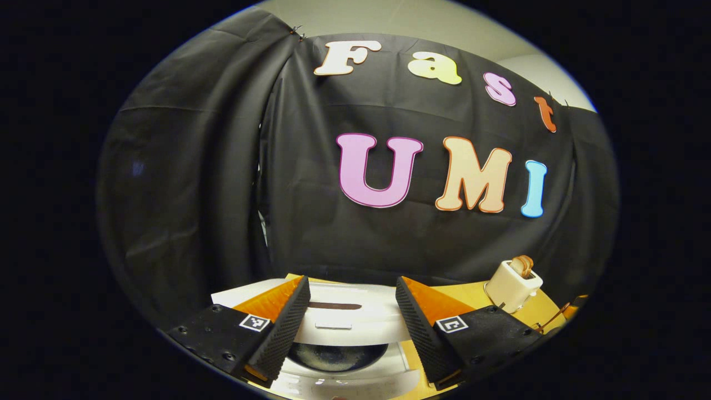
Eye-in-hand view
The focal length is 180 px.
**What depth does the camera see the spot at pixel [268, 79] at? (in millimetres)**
Somewhere near 524 millimetres.

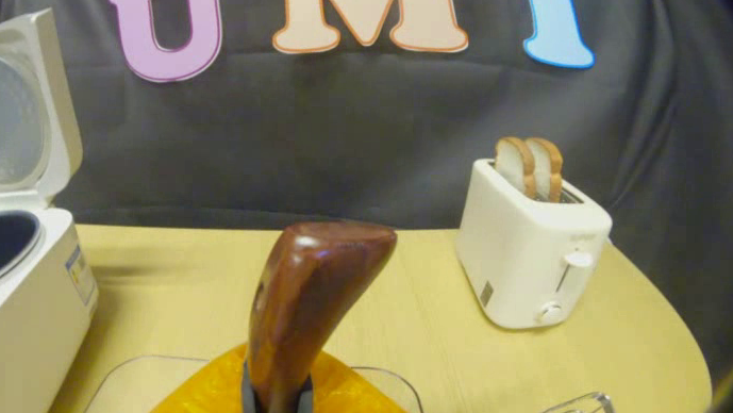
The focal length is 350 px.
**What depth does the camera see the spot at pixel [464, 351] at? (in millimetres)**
Somewhere near 351 millimetres.

